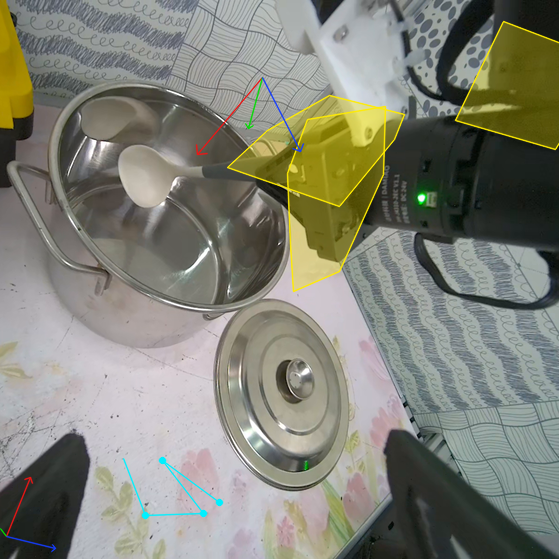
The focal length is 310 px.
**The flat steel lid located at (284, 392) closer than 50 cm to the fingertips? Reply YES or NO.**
YES

